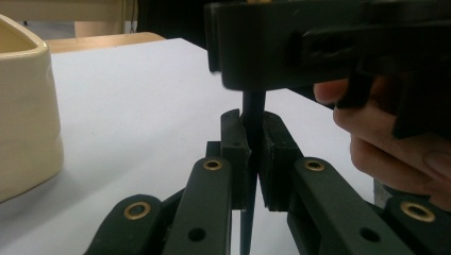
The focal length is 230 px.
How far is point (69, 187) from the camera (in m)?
0.193
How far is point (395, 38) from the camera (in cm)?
6.8
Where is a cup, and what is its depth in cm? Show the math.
Position in the image: (32, 153)
Endpoints: (31, 33), (31, 187)
Apparent span = 187 − 33 = 154 px
Actual span ≈ 11.4 cm
Distance = focal length × actual span / apparent span = 230 × 11.4 / 154 = 17.0 cm
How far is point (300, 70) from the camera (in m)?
0.073
